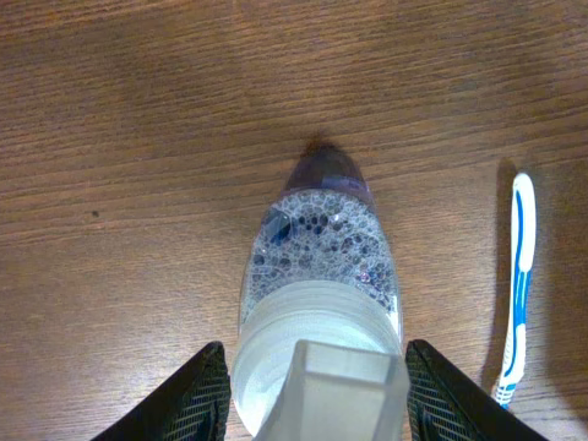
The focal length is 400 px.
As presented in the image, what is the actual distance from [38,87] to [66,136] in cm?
2.7

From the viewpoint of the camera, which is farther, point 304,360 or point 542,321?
point 542,321

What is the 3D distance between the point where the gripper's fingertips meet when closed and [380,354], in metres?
0.02

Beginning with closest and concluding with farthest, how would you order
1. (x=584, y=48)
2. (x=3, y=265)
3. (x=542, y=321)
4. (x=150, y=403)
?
(x=150, y=403) → (x=584, y=48) → (x=542, y=321) → (x=3, y=265)

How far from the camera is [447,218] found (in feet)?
0.66

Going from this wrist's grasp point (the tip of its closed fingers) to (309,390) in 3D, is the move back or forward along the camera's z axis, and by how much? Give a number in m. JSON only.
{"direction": "back", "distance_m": 0.022}

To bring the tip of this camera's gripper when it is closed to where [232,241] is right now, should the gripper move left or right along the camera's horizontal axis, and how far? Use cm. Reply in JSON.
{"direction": "left", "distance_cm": 3.9}

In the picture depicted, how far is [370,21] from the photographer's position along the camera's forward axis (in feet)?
0.59

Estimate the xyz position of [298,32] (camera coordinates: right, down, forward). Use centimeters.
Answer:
(0.2, -8.8, 18.5)

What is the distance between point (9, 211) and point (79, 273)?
0.05 meters

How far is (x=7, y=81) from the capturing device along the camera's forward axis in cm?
21.1

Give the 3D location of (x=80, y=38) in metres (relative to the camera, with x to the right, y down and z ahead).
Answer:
(-0.104, -0.089, 0.200)

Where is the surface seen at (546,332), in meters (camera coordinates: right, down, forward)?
(0.141, 0.063, 0.212)

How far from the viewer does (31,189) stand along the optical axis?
22.6cm

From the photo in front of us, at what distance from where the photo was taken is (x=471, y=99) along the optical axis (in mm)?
183

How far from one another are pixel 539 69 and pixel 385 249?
0.14 metres

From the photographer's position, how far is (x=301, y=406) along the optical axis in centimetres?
7.2

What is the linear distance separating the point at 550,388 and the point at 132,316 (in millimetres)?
249

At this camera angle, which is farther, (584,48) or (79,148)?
(79,148)

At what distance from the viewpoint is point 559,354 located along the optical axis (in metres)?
0.21

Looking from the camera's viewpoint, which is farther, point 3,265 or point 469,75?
point 3,265

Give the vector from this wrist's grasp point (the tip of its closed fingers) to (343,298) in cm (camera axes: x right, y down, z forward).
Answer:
(0.7, -1.5, 0.2)

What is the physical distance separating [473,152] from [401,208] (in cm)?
4.5

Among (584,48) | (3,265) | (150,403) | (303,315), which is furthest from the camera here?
(3,265)

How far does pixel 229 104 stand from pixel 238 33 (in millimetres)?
33

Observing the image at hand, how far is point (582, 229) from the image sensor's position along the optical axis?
0.634ft

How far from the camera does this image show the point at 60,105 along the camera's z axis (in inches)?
8.30
